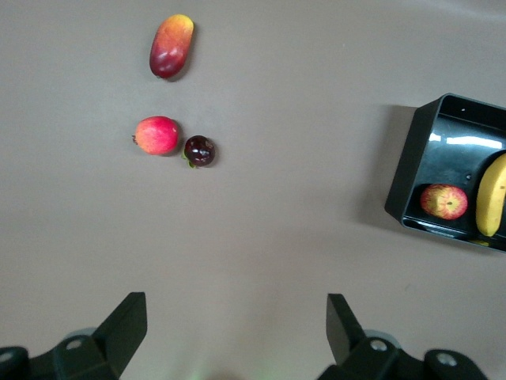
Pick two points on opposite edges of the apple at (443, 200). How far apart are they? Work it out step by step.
True size ~ 6.4 cm
Edge pixels: (438, 217), (449, 185)
Size in the image = sqrt((449 - 438)**2 + (217 - 185)**2) = 34 px
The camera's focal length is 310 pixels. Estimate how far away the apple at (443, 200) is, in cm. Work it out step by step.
Distance = focal length * true size / size in the image = 310 * 6.4 / 34 = 58.4 cm
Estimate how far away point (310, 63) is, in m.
0.61
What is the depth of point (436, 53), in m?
0.60
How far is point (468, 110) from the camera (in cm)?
55.8
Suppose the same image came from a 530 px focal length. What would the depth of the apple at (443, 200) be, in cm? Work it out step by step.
Distance = focal length * true size / size in the image = 530 * 6.4 / 34 = 99.8 cm
